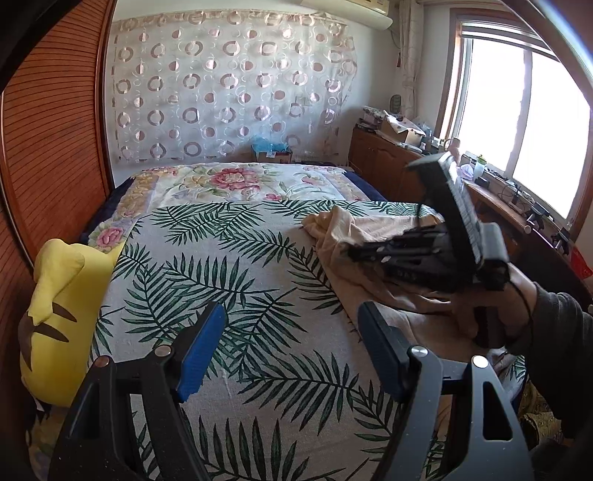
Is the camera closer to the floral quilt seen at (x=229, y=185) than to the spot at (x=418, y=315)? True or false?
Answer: False.
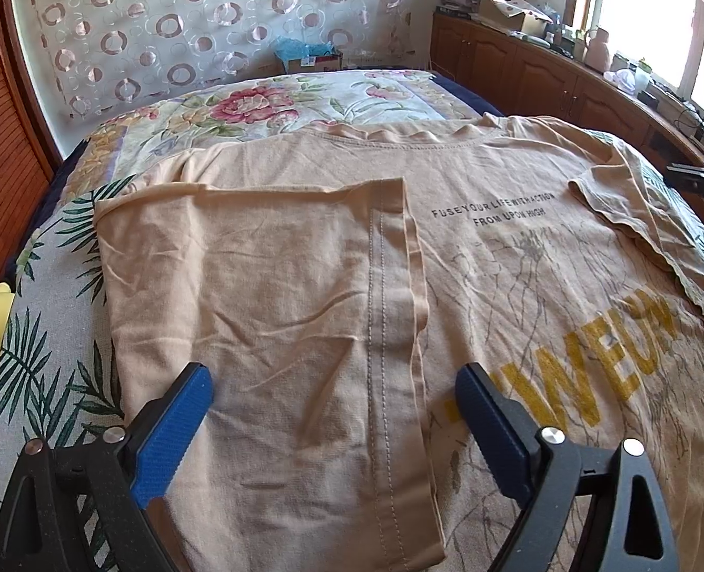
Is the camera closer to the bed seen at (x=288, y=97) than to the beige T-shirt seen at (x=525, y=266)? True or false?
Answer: False.
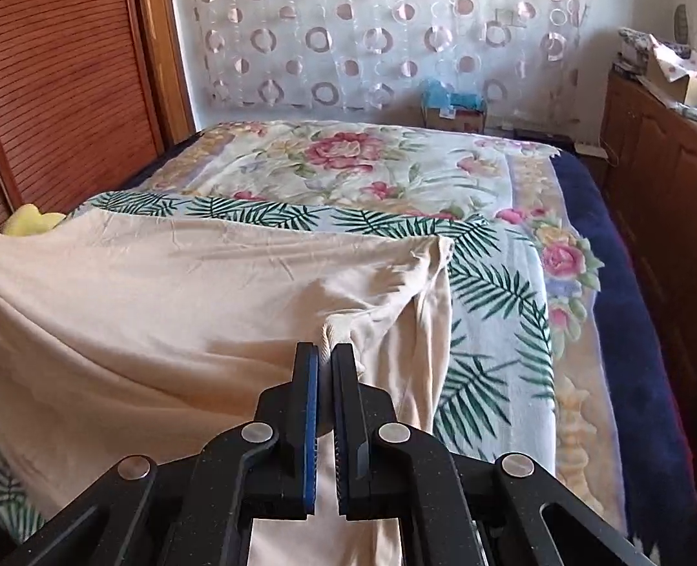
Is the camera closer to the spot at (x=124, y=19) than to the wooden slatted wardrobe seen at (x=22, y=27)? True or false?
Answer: False.
